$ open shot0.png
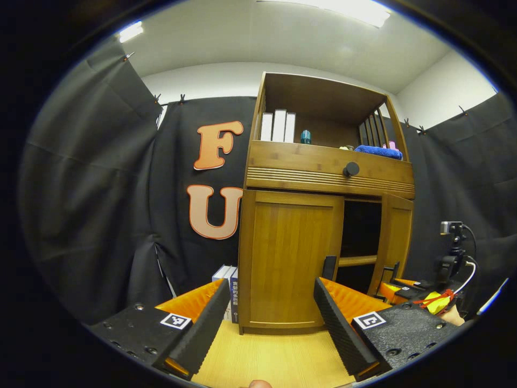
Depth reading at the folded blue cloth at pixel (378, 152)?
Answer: approximately 18.6in
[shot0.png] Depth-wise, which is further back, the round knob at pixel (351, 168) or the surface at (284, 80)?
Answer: the surface at (284, 80)
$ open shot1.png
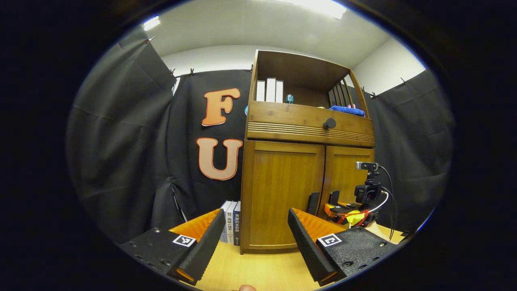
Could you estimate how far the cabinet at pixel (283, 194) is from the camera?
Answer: approximately 16.1in
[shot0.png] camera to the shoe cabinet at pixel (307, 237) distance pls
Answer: approximately 17.3in
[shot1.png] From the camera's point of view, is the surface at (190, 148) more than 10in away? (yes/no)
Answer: yes
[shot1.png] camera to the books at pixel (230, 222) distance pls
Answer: approximately 19.5in
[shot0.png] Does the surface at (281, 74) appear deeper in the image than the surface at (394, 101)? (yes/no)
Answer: no
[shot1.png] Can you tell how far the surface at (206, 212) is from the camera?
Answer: approximately 33.0in
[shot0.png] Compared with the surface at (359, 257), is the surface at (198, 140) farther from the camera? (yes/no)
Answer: yes
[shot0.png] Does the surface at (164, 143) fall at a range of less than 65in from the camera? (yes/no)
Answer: yes
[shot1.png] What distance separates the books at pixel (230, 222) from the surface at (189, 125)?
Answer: approximately 30.6in
